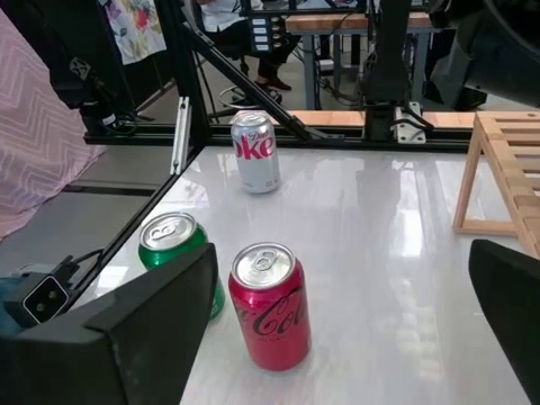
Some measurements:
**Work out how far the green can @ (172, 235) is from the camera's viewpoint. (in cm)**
The distance from the camera to the green can @ (172, 235) is 35 centimeters.

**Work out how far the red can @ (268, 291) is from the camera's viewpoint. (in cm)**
The distance from the camera to the red can @ (268, 291) is 29 centimeters.

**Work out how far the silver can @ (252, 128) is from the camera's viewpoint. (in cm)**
The distance from the camera to the silver can @ (252, 128) is 54 centimeters.

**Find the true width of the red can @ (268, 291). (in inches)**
Side to side, the width of the red can @ (268, 291) is about 2 inches.

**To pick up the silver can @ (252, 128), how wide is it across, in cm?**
The silver can @ (252, 128) measures 6 centimeters across.

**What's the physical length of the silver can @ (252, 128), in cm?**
Measured along its longest side, the silver can @ (252, 128) is about 13 centimeters.

